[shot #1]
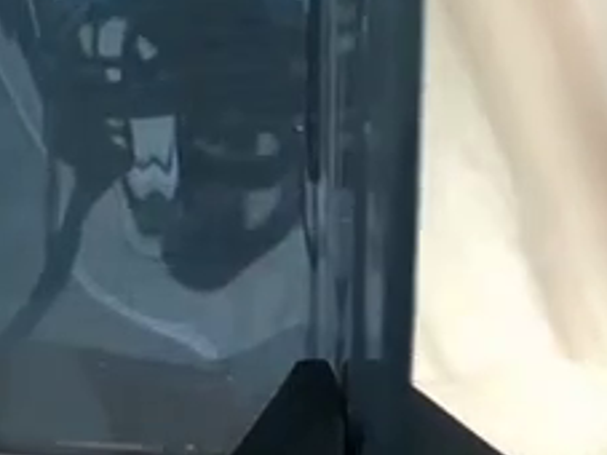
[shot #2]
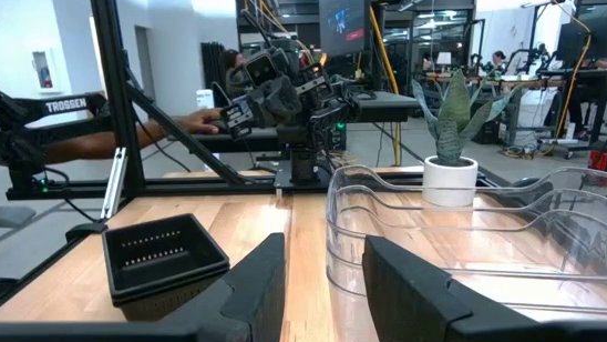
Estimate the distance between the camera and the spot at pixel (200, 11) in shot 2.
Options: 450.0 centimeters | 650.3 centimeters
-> 450.0 centimeters
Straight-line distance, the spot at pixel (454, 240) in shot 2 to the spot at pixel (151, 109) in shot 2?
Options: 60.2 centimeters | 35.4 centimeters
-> 60.2 centimeters
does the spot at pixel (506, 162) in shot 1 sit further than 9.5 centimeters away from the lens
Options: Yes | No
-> Yes
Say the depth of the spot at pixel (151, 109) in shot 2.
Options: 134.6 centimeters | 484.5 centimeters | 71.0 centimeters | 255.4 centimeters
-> 71.0 centimeters
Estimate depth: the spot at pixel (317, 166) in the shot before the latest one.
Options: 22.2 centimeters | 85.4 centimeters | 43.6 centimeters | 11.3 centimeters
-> 22.2 centimeters
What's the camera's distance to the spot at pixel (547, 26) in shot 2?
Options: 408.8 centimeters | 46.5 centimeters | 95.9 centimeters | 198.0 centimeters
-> 408.8 centimeters
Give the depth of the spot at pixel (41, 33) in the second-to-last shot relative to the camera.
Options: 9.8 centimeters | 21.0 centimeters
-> 21.0 centimeters
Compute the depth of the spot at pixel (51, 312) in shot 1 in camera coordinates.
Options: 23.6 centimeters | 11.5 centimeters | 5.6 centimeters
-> 23.6 centimeters
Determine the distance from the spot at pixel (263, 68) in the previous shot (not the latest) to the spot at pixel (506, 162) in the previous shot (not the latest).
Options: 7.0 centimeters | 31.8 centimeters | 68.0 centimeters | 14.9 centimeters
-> 7.0 centimeters
